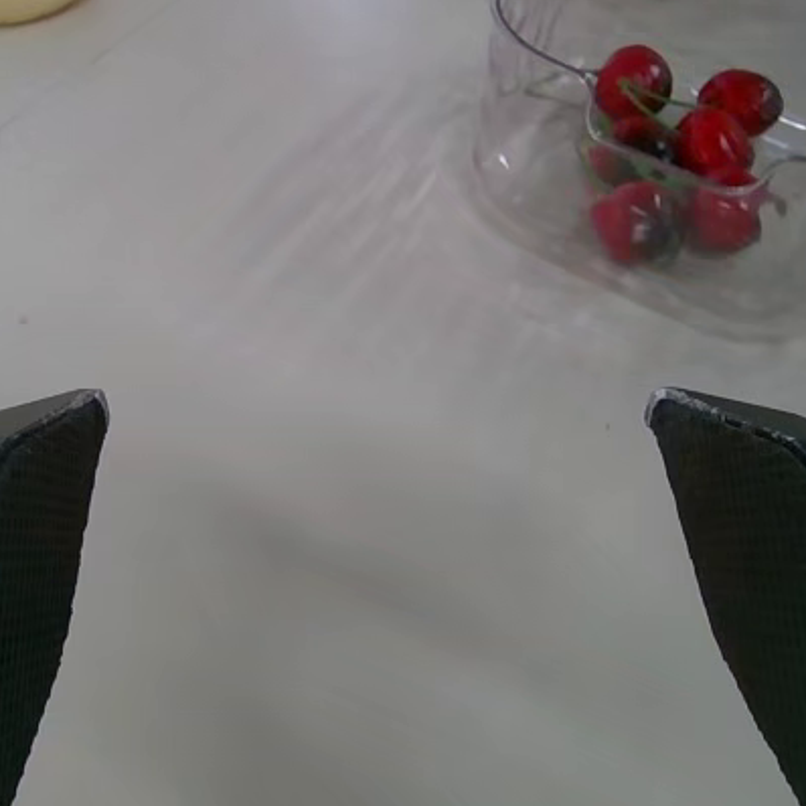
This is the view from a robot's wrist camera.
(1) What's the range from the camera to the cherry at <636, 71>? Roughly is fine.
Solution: 322 mm
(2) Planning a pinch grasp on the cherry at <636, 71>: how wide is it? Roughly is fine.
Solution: 29 mm
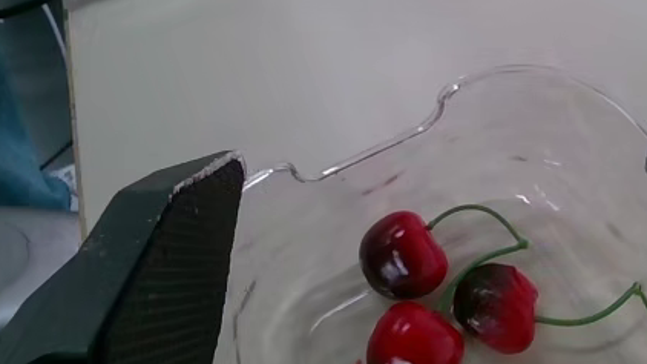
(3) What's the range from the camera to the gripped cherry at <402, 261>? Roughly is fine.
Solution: 222 mm
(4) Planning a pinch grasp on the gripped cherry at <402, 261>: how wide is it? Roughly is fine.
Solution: 29 mm
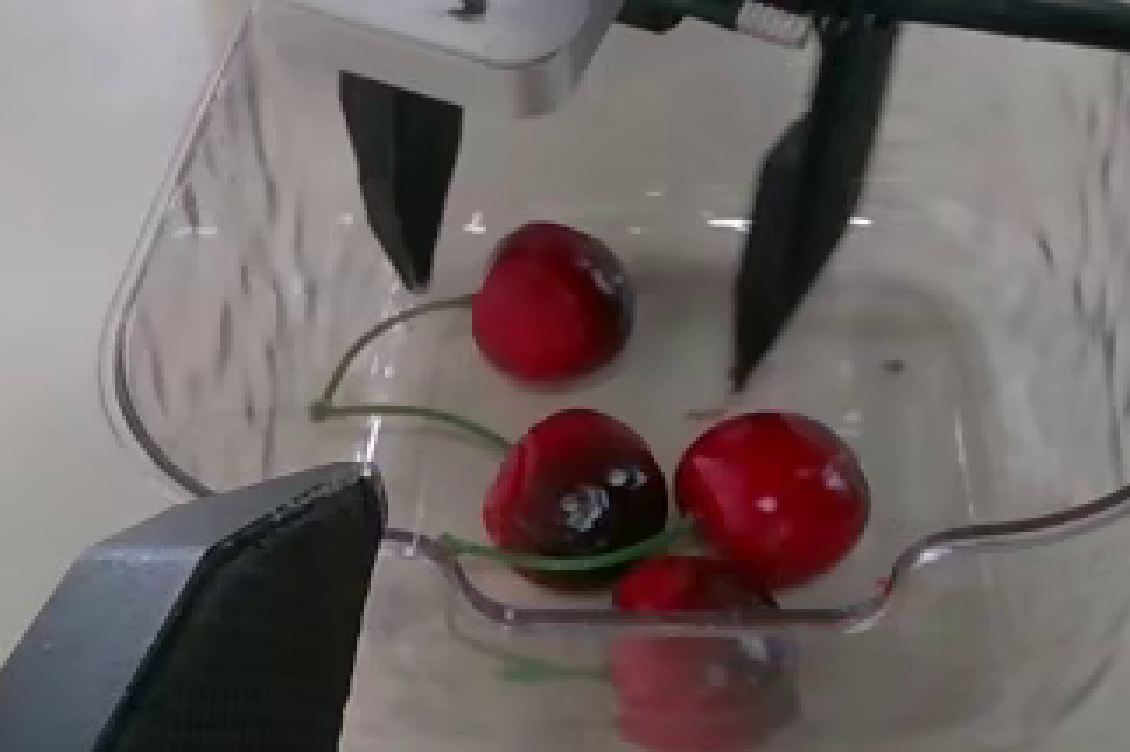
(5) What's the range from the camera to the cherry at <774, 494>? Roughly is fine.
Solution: 225 mm
